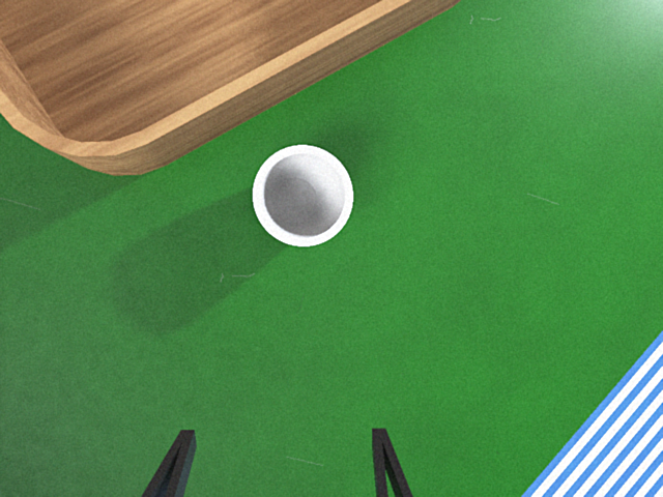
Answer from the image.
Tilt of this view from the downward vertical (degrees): 10°
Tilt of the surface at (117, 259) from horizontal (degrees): 0°
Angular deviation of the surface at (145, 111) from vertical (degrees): 90°
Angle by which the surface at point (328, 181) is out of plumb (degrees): 13°
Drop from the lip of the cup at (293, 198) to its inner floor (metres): 0.043 meters
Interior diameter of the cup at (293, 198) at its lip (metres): 0.048 meters
